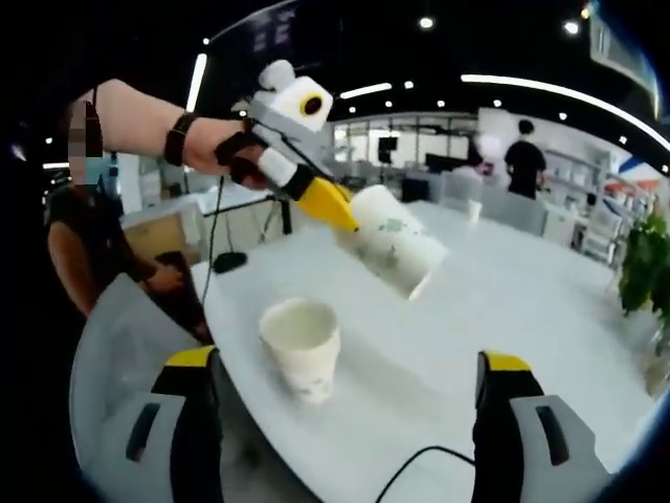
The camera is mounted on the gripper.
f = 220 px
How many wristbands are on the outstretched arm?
There is one wristband on the arm.

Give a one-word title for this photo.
Pouring

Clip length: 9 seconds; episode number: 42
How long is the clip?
The clip is 9 seconds long.

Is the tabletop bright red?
No, the tabletop is white.

Does point (484, 406) or point (411, 133) sit farther from the camera? Answer in a sentence.
The more distant is point (411, 133).

